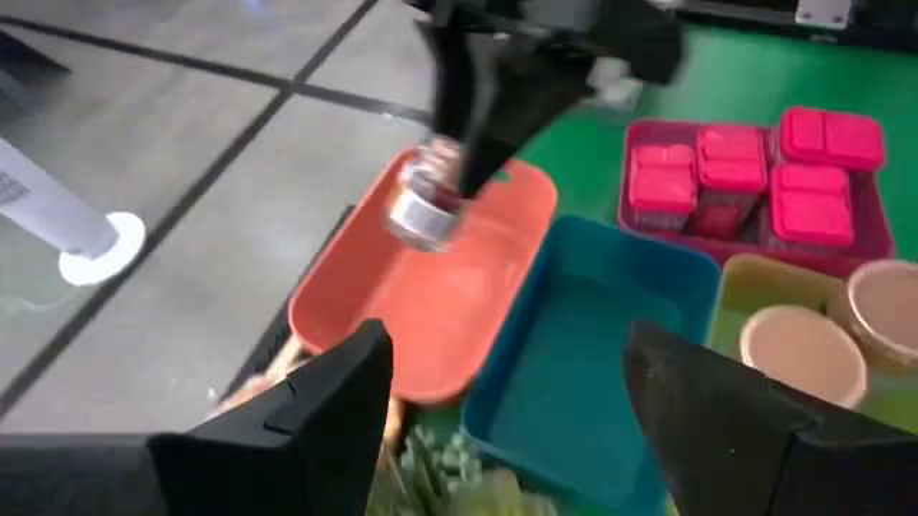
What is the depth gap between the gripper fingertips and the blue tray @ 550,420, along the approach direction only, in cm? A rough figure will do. ~21 centimeters
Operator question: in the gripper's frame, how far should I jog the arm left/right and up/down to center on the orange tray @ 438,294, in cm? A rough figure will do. left: 4 centimeters; down: 12 centimeters
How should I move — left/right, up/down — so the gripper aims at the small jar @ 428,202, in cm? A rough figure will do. left: 3 centimeters; up: 0 centimeters
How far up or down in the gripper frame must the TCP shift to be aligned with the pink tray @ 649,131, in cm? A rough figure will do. up: 3 centimeters
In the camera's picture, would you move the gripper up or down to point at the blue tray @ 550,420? down
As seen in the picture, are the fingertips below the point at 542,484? no
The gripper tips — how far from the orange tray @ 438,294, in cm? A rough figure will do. ~34 centimeters
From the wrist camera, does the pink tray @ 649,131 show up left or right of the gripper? right
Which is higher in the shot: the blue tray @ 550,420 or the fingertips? the fingertips
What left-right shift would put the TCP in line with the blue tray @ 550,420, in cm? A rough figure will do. right: 6 centimeters
